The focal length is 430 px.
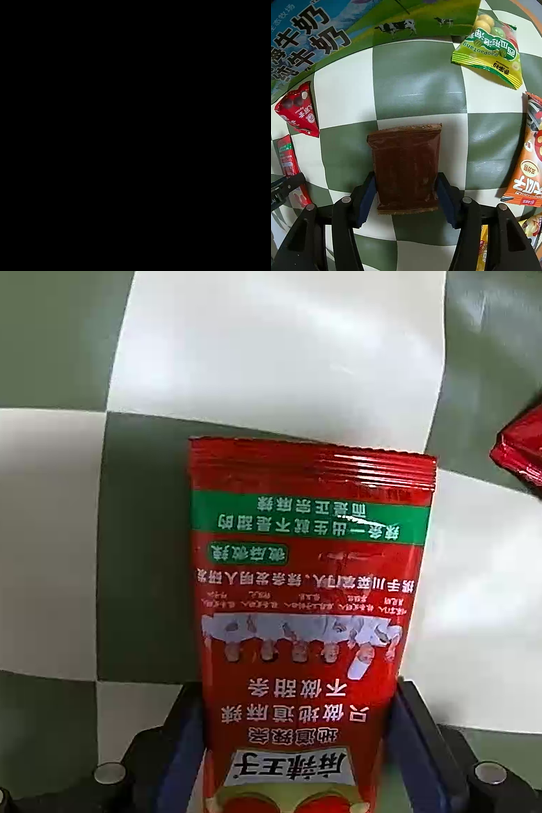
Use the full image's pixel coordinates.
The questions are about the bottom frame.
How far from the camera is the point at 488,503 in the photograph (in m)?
0.11

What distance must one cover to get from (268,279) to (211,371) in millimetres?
31

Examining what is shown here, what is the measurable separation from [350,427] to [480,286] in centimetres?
6.5

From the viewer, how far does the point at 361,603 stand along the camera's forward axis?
92 millimetres

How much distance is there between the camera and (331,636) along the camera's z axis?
0.09 metres

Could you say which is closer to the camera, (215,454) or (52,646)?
(215,454)

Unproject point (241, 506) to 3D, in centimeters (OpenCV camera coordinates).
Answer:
(-0.6, -0.7, 8.8)

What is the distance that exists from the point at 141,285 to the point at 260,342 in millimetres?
40

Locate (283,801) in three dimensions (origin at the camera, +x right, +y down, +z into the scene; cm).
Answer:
(0.2, 6.8, 9.8)

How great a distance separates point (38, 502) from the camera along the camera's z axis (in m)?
0.11

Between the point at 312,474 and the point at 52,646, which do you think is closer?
the point at 312,474

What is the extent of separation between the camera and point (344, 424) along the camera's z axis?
108 millimetres

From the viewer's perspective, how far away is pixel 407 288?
103mm

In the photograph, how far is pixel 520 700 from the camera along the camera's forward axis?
0.12 m

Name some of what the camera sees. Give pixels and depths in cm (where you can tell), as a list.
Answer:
- green-and-cream chequered worktop (0, 525): 10.8 cm
- green band (312, 517)

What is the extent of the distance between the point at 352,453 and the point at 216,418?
0.131 ft

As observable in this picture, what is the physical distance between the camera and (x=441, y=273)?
10.3 cm
